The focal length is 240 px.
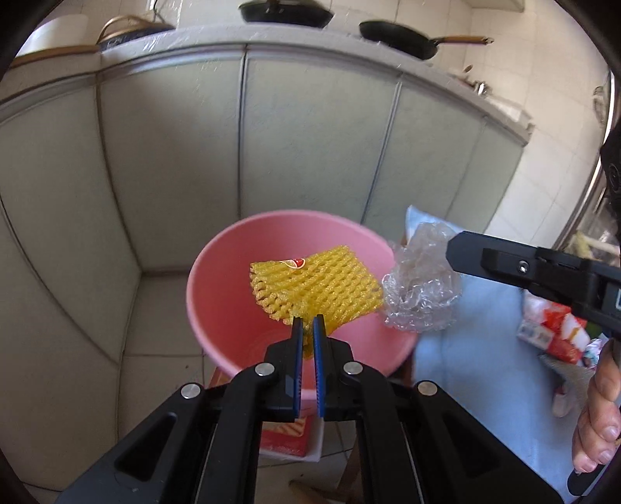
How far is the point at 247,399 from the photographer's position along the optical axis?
0.06 meters

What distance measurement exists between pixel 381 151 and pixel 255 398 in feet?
2.28

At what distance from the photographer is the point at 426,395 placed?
61 millimetres

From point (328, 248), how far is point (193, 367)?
516 millimetres

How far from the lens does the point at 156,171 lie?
19.87 inches

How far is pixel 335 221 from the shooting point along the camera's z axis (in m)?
0.30

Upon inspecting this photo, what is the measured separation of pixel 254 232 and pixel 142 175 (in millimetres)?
482

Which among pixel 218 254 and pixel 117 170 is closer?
pixel 218 254

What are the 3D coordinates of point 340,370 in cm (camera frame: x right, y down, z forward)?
(1.1, 3.9, 7.9)

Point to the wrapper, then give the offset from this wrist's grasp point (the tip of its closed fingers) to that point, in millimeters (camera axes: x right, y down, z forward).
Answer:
(418,295), offset (67, -15, 2)

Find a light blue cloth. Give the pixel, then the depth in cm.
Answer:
(473, 349), 19.2 cm

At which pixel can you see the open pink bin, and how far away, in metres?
[217, 295], 0.242 metres

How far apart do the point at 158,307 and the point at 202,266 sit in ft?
1.95

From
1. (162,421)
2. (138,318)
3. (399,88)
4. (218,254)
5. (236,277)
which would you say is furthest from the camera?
(138,318)

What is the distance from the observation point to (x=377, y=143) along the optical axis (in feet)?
1.94

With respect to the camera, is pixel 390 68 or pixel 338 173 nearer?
pixel 390 68

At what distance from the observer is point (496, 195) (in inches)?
32.50

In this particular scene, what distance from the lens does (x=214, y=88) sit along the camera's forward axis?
404 mm

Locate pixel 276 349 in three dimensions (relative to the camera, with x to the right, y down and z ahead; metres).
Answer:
(-0.013, 0.036, 0.095)

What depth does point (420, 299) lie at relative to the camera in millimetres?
132

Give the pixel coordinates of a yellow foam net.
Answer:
[314, 287]
